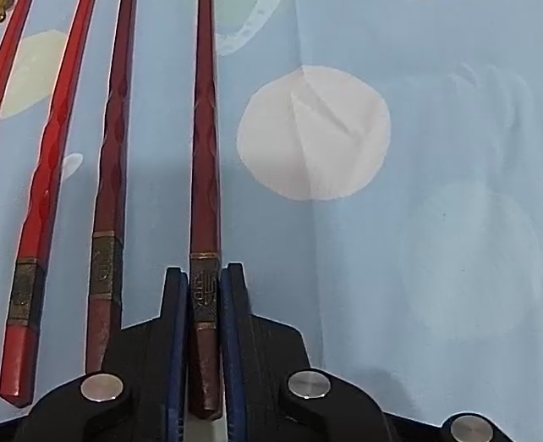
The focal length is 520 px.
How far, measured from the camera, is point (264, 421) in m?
0.078

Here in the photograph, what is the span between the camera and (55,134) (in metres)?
0.160

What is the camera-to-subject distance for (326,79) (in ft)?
0.534

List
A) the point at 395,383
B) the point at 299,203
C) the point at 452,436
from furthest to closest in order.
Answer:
1. the point at 299,203
2. the point at 395,383
3. the point at 452,436

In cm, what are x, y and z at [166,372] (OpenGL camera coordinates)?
(-1.8, -2.6, -8.7)

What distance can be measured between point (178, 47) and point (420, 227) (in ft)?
0.345

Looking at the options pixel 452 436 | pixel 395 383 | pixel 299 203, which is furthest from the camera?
pixel 299 203

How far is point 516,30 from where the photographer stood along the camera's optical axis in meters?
0.166

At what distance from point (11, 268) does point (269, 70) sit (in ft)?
0.337

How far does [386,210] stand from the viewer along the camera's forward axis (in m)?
0.139

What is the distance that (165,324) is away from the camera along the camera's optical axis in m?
0.099

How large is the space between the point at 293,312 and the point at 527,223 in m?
0.068

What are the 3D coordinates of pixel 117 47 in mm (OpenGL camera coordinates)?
(-56, 63, -179)

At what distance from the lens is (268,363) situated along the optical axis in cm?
9.0

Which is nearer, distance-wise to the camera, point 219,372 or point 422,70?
point 219,372

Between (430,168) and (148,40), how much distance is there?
111mm

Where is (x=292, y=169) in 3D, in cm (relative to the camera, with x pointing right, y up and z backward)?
(0.6, 1.4, -14.8)

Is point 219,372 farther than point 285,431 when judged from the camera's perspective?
Yes

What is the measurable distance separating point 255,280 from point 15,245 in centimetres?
7.2

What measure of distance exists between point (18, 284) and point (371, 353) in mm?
95

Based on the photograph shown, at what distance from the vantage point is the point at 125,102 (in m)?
0.167

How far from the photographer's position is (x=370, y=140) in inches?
5.90

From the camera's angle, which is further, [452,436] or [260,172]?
[260,172]
